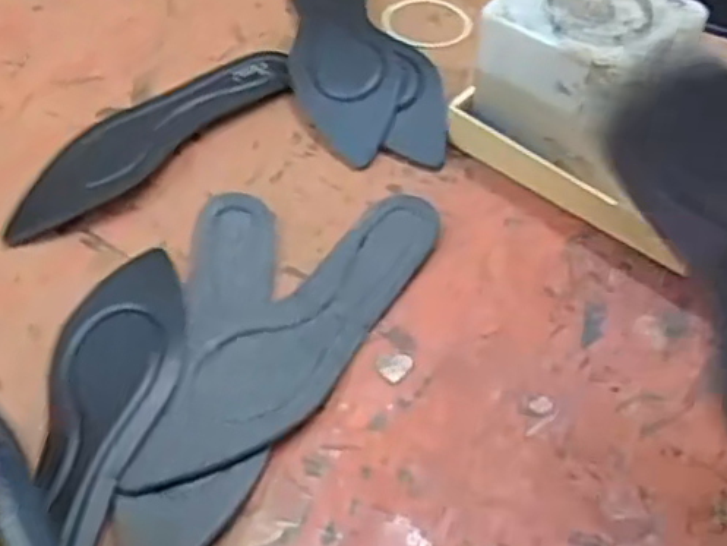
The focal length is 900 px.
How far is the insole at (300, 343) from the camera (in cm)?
53.3
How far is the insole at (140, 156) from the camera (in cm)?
64.7
